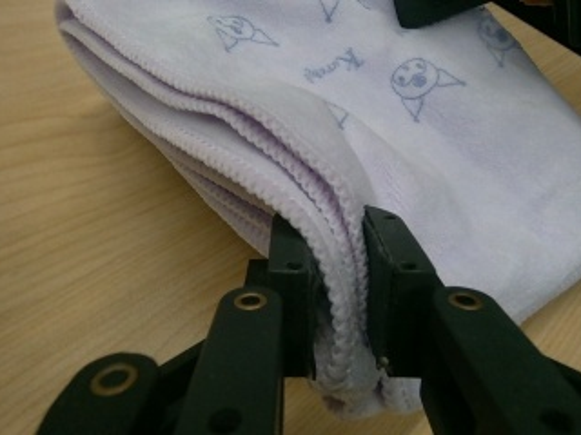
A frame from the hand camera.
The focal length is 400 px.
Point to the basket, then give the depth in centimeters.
I don't see any basket in this image.

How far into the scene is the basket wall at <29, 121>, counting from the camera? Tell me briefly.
I can't find the basket wall in this picture.

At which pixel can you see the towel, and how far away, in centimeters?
<452, 136>, 16.2 cm

